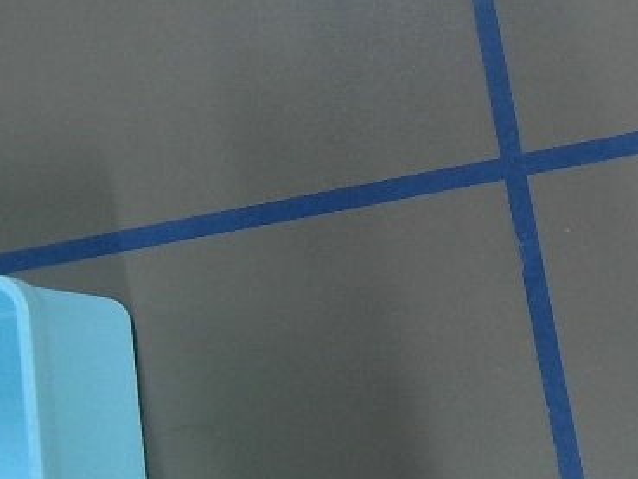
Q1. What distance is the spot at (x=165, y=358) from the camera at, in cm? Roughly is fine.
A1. I'd say 39 cm.

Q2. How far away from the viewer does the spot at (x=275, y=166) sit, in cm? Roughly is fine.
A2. About 38 cm from the camera.

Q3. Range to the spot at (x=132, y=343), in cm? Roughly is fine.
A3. Depth: 39 cm.

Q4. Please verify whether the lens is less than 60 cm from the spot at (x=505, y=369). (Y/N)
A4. Y

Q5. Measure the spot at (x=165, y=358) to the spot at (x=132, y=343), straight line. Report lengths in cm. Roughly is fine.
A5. I'd say 2 cm.

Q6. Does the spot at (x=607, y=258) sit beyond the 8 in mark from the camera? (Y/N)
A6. Y

